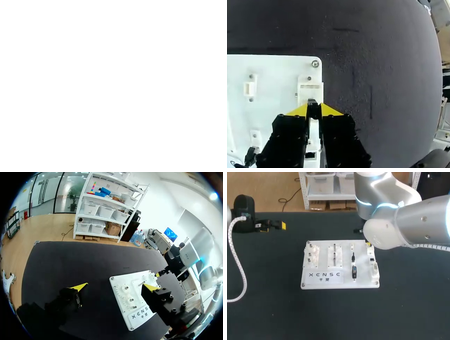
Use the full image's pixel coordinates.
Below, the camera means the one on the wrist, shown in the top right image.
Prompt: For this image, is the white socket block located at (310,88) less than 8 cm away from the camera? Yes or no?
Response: No

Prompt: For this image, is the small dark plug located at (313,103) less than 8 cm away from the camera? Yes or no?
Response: No

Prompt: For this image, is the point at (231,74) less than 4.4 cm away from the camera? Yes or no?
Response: No

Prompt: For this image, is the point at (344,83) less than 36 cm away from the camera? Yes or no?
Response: Yes

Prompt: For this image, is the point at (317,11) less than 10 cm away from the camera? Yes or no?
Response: No

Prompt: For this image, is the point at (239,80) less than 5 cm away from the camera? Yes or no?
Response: No

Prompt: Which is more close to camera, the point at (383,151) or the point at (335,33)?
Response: It's the point at (335,33).

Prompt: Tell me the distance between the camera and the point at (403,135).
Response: I'd estimate 21.8 cm.

